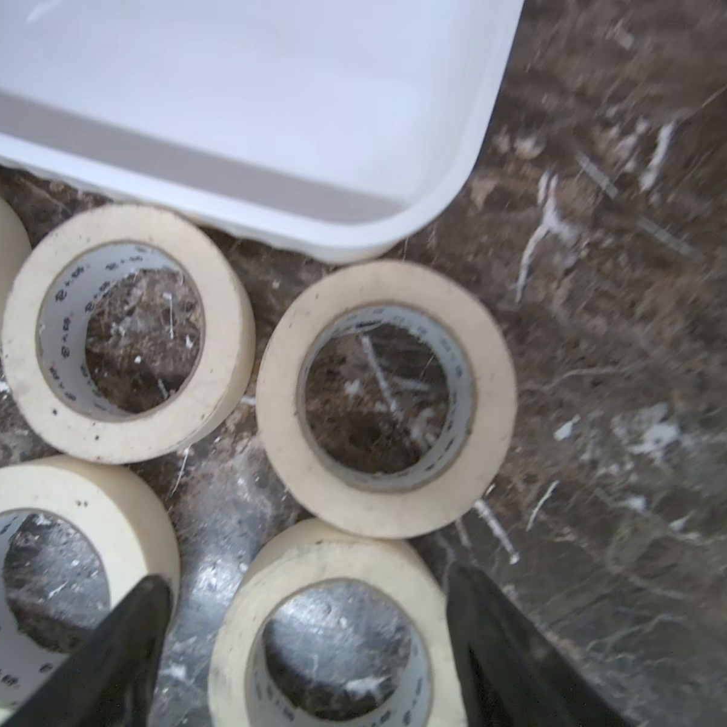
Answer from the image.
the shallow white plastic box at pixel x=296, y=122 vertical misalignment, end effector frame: 3.8 inches up
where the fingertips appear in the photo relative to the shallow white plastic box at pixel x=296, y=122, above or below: below
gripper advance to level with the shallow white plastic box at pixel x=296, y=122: 7.9 inches
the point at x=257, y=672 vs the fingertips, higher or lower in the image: lower
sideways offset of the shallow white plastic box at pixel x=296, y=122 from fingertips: 0.4 inches to the left
